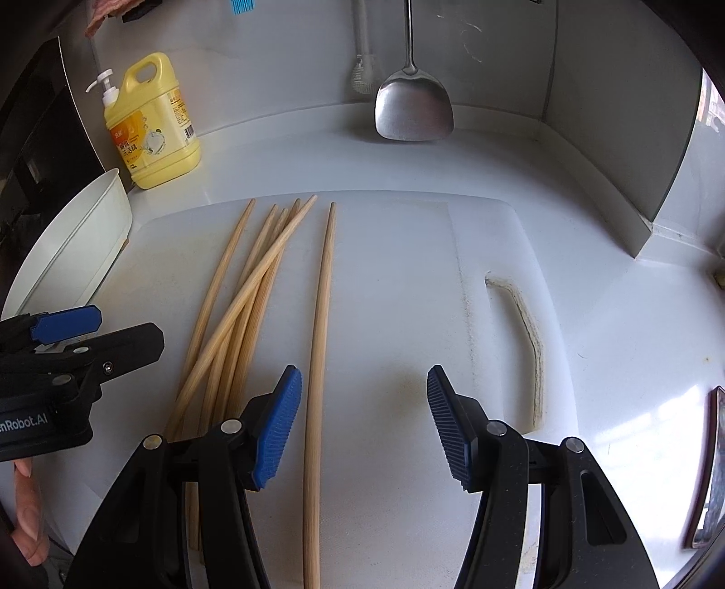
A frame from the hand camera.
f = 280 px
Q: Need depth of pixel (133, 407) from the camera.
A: The depth is 4.8 in.
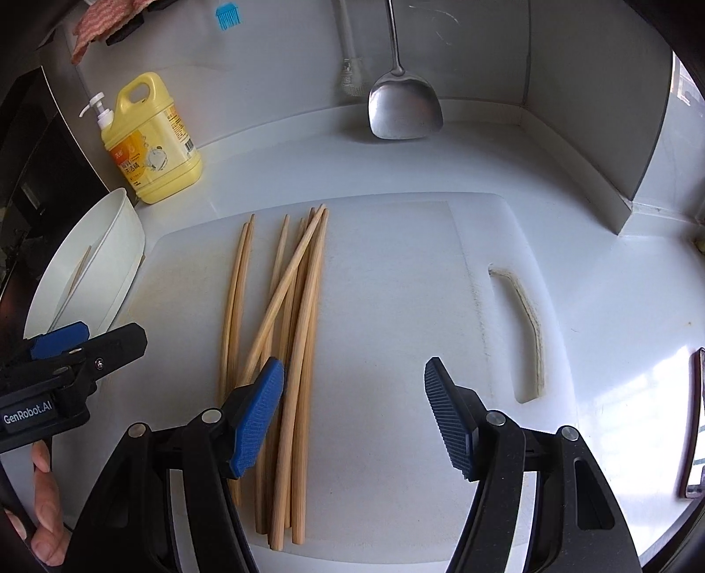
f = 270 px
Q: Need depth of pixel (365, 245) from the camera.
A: The depth is 8.0 in.
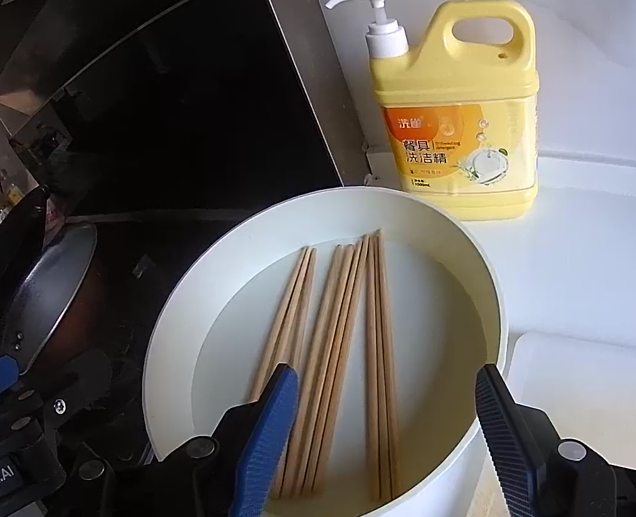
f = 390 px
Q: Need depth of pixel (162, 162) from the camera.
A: The depth is 20.4 in.
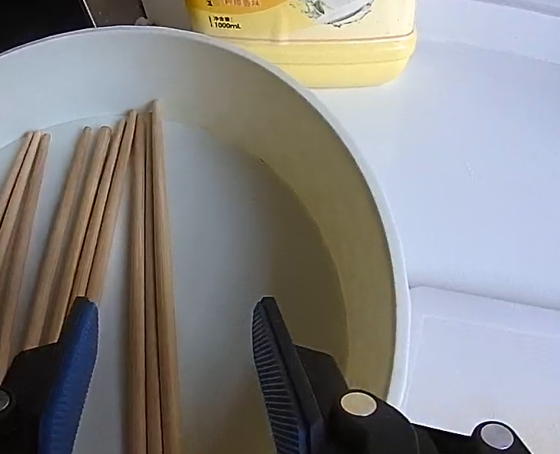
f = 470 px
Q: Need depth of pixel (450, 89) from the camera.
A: The depth is 11.4 in.
